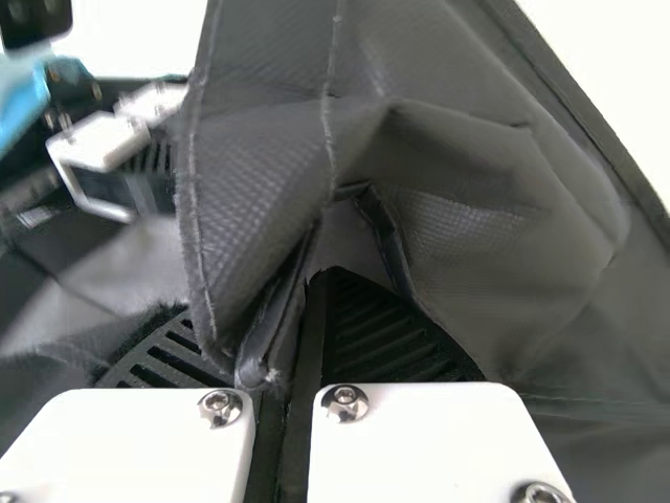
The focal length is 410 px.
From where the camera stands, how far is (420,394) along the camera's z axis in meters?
0.070

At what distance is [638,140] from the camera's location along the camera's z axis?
36.9cm

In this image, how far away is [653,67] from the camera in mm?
316

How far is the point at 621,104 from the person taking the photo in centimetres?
35.2

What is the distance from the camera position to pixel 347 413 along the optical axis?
66 millimetres

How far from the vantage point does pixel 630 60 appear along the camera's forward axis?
1.057ft

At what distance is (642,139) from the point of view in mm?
365

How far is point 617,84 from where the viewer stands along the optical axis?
34.3 cm
